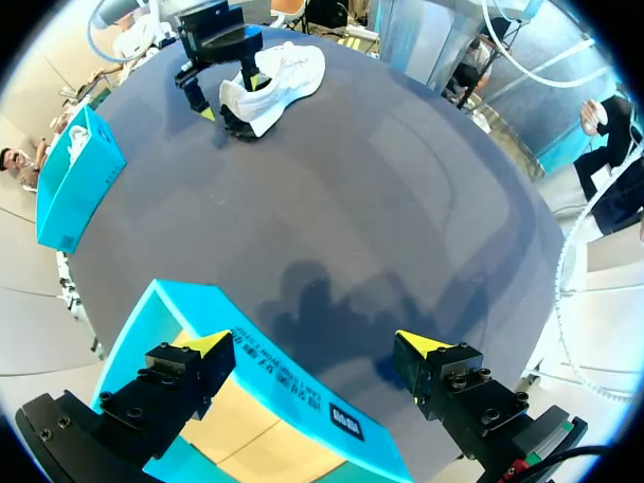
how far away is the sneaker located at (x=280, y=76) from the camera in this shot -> 31.5 centimetres
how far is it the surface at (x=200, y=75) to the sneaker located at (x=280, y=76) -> 34.1 centimetres
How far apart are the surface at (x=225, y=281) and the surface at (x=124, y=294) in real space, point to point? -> 24.0 centimetres
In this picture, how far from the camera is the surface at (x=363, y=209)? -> 34.1 centimetres
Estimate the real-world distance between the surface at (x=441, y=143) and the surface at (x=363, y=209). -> 23.7 centimetres
